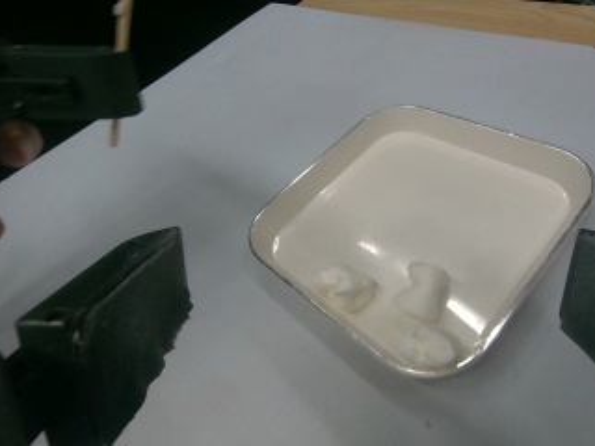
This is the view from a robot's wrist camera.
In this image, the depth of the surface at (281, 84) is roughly 388 millimetres.
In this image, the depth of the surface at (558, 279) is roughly 181 millimetres.
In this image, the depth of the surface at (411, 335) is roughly 165 millimetres.
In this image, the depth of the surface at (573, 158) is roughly 199 millimetres.
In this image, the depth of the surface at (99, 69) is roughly 144 millimetres.
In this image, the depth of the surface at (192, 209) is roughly 310 millimetres.
